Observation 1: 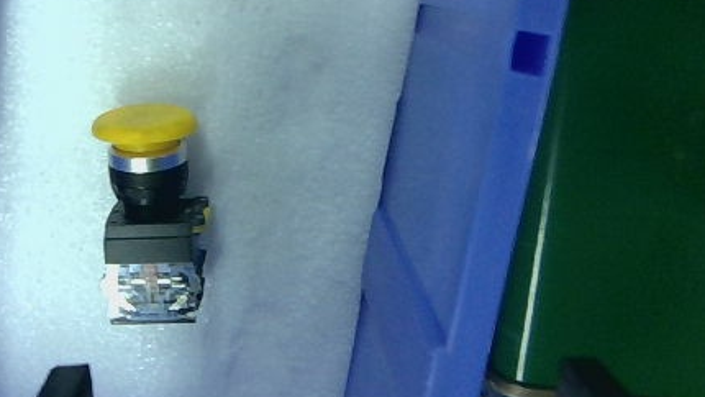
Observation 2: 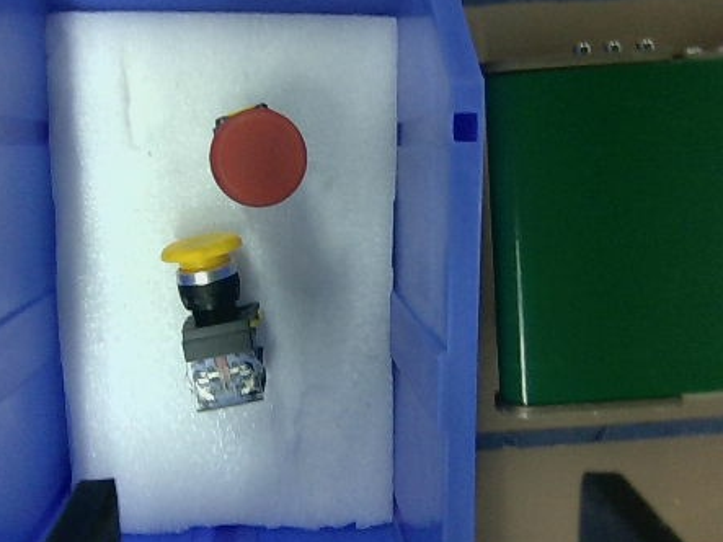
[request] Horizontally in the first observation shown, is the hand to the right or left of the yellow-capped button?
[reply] right
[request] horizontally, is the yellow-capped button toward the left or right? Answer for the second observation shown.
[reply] left
